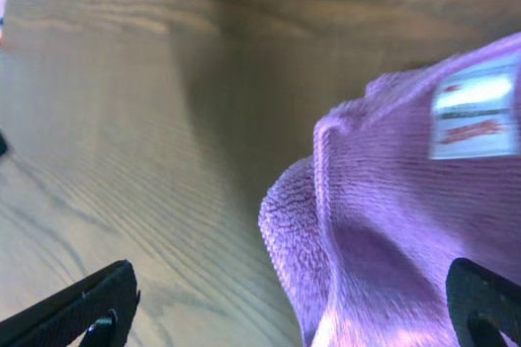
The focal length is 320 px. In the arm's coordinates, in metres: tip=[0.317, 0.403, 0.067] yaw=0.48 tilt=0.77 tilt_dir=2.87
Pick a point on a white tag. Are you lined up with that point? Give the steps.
White tag: at (473, 111)
Where the gripper would land if it went straight down: (341, 262)
Offset right in the image ≈ 0.046 m
Offset up in the image ≈ 0.055 m
Image right, in the arm's axes = (cos(yaw), sin(yaw)) = (cos(0.48), sin(0.48)) = (0.887, 0.462)
Image up, in the arm's axes = (-sin(yaw), cos(yaw)) = (-0.462, 0.887)
Move = offset right · image right + offset up · image up = 0.046 · (0.887, 0.462) + 0.055 · (-0.462, 0.887) = (0.015, 0.070) m
New position = tip + move = (0.317, 0.403) + (0.015, 0.070) = (0.332, 0.473) m
Distance to move = √(0.015² + 0.070²) = 0.072 m
Lined up (within 0.02 m)? 0.072 ≥ 0.02, so no
